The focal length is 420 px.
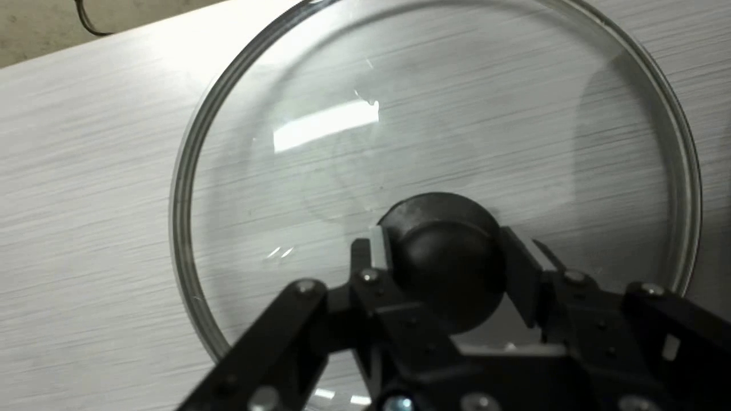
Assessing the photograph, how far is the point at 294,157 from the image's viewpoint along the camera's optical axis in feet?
0.732

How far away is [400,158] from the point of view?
0.218 meters

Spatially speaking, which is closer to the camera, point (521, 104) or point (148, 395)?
point (521, 104)

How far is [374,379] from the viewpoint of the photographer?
0.362 ft

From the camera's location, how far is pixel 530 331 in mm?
229

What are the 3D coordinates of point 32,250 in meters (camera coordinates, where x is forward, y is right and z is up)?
(0.248, -0.197, -0.026)

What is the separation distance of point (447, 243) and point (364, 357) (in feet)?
0.179

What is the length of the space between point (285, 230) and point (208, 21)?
11.5 centimetres

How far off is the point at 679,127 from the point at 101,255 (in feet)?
0.995

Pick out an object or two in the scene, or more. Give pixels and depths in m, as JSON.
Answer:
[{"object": "round black knob", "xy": [440, 220], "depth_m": 0.161}]

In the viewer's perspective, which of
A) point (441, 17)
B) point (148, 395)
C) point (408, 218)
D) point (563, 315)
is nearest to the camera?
point (563, 315)

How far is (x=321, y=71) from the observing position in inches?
8.41

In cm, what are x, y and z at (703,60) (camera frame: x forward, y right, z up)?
(19.8, 15.9, 6.9)

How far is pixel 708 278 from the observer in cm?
21.5

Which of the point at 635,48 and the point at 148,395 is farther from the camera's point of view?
the point at 148,395

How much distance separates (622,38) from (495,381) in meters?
0.167

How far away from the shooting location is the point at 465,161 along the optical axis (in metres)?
0.215

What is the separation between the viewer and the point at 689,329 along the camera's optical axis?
4.08 inches
